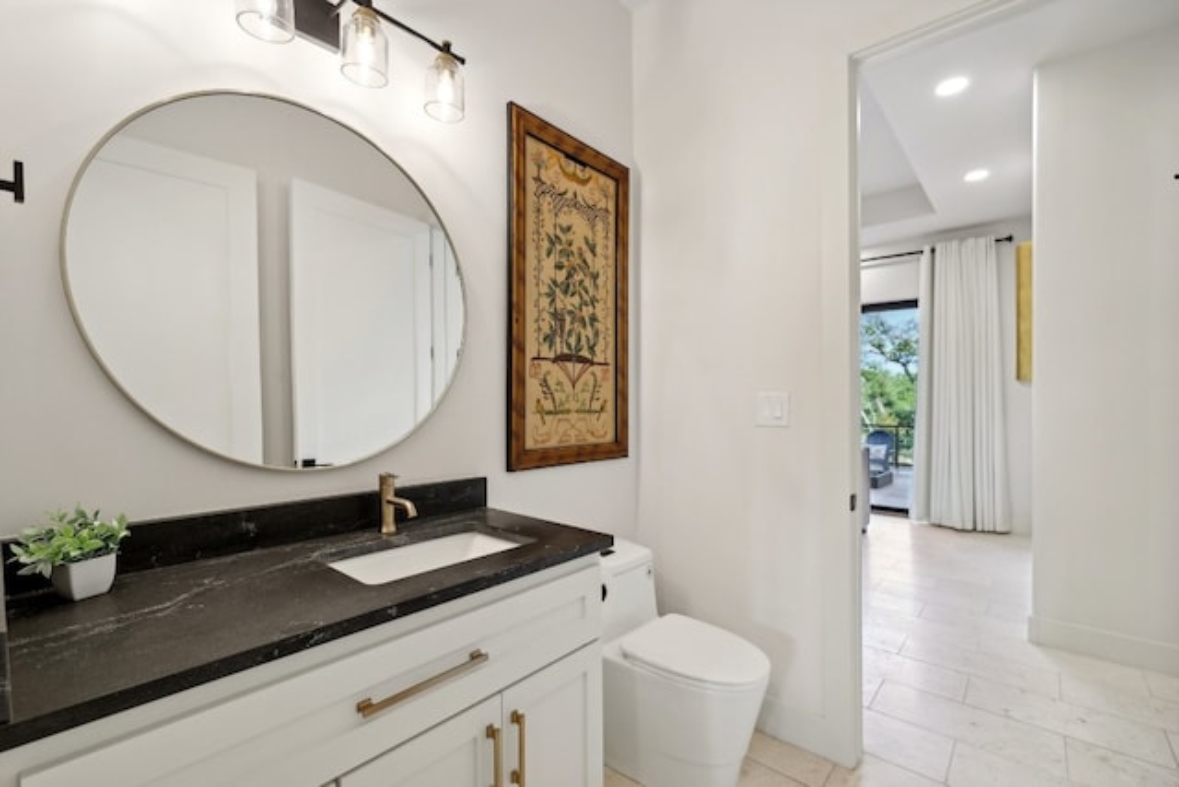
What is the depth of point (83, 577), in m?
0.910
